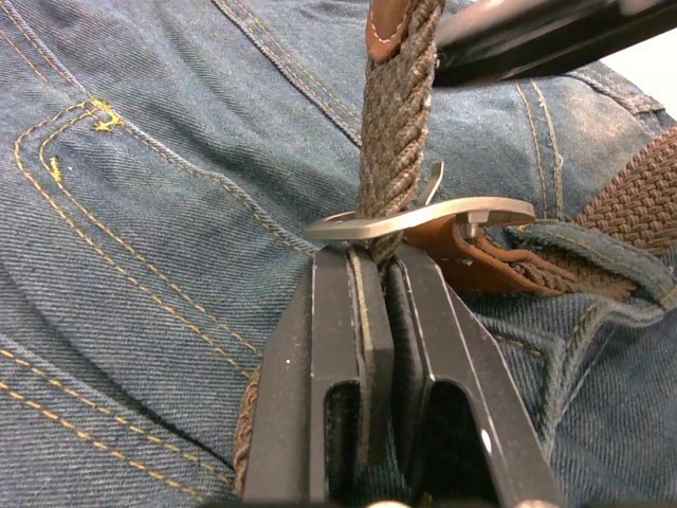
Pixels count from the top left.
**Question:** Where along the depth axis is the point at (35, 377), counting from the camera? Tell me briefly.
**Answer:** 8.8 cm.

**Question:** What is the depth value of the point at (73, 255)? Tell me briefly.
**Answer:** About 10.4 cm from the camera.

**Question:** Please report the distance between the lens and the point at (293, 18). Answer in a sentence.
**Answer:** It's 20.0 cm away.

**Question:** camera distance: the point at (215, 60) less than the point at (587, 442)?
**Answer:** no

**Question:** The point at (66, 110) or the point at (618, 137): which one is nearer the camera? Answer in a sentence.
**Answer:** The point at (66, 110) is nearer.

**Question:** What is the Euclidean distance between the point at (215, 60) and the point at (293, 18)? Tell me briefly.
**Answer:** About 5.4 cm, straight-line.

